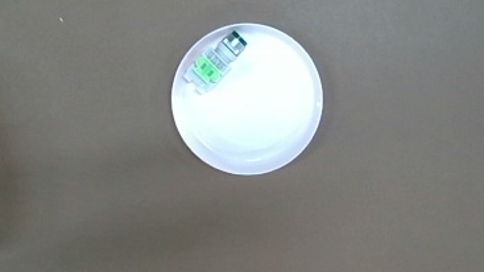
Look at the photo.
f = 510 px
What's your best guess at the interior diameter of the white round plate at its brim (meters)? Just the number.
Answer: 0.172
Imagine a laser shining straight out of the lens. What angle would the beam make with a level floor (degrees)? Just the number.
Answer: 82
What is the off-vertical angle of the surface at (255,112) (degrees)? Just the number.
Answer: 88
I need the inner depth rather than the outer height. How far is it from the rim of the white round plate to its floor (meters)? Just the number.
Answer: 0.015
